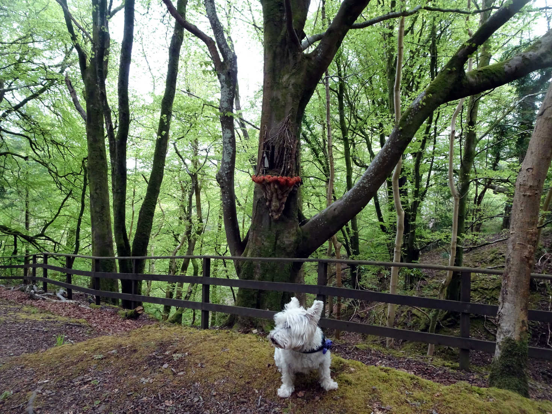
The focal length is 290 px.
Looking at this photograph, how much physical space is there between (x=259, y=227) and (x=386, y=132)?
5.71 meters

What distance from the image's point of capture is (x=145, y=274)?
19.7 ft

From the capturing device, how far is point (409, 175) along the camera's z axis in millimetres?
9961

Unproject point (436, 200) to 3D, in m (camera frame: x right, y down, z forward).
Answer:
(6.01, -0.23, 10.77)

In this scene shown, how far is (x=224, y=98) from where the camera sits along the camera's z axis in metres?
5.64

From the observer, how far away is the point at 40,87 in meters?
11.4

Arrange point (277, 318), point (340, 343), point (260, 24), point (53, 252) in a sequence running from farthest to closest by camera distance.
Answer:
1. point (53, 252)
2. point (260, 24)
3. point (340, 343)
4. point (277, 318)

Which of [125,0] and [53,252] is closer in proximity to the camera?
[125,0]

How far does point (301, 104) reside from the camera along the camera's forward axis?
5219 millimetres

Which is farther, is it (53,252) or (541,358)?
(53,252)

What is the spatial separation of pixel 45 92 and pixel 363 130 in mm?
12675

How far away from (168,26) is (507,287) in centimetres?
926

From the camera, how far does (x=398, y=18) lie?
314 inches

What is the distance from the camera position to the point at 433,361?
3982mm

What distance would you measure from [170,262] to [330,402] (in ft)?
44.3

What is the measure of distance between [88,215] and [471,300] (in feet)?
56.2

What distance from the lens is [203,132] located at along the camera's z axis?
1126 centimetres

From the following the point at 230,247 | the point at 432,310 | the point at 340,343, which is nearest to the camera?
the point at 340,343

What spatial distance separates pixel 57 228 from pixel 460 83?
57.9 ft

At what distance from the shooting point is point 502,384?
264cm

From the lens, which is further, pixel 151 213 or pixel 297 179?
pixel 151 213

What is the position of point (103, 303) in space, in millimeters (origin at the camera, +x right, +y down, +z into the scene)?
(-4767, 2664, 7945)

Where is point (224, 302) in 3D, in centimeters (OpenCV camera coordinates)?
(-315, 578, 1744)
